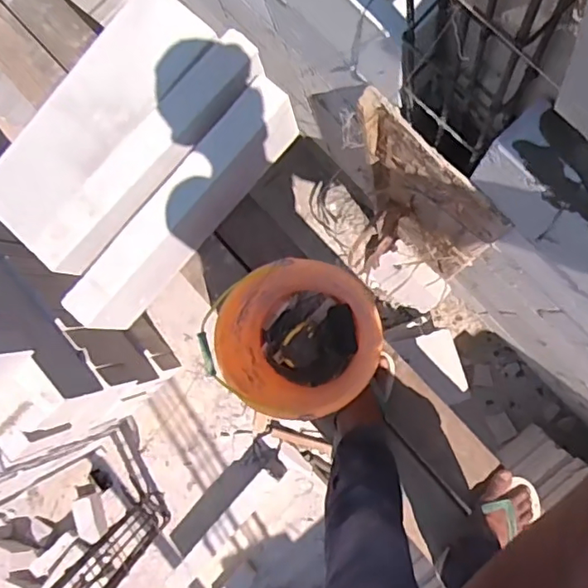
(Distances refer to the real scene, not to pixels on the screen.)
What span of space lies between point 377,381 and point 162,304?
117.5 centimetres

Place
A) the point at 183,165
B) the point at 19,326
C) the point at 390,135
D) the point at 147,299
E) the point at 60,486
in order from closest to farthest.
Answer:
the point at 390,135 → the point at 183,165 → the point at 147,299 → the point at 19,326 → the point at 60,486

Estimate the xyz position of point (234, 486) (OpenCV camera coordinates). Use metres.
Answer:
(-0.217, 0.705, 2.047)

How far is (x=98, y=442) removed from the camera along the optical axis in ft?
6.863

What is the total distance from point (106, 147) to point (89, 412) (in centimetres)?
91.9

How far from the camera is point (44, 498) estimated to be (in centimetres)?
210.8

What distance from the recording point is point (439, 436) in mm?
1162

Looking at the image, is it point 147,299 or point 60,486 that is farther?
point 60,486

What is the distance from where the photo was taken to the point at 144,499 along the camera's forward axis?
2.048 m

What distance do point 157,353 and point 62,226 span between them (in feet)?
3.231

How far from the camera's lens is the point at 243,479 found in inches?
78.82

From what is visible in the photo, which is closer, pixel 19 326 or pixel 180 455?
pixel 19 326

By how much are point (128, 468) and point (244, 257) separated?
1212 mm

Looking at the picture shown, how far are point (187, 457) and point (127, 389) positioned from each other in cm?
48.6

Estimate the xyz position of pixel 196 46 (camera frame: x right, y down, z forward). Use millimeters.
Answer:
(-193, -491, 1109)

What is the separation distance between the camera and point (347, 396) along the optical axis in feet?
3.451

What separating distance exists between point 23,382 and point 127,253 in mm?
519

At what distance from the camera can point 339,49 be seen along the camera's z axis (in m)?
0.841

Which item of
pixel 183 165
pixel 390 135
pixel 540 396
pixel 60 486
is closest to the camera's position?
pixel 390 135

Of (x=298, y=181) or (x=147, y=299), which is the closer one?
(x=147, y=299)

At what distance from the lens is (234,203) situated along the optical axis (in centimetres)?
121.2

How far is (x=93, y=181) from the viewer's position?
3.490 ft

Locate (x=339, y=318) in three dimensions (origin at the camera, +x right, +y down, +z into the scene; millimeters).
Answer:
(95, 51, 1170)
